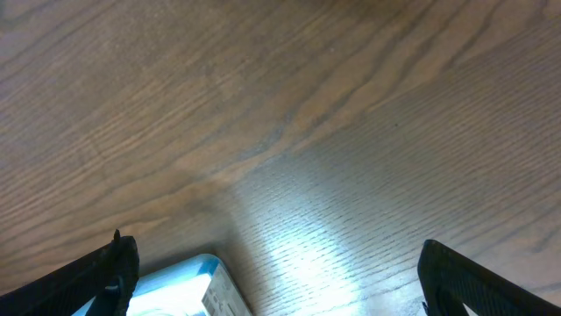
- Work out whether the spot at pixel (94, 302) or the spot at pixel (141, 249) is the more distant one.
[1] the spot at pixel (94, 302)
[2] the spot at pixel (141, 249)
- 2
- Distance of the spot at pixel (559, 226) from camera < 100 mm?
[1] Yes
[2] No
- 2
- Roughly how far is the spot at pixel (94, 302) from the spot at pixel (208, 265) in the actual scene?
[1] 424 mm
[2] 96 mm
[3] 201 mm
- 3
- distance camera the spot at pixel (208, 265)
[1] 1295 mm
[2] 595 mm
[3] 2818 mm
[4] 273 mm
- 4
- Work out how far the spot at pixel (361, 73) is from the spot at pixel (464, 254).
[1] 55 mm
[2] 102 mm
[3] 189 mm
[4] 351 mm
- 3
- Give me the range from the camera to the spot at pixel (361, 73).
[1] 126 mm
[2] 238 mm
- 2
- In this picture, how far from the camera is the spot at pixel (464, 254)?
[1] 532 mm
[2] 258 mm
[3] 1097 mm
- 2
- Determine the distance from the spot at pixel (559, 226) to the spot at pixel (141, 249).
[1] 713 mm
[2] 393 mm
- 2
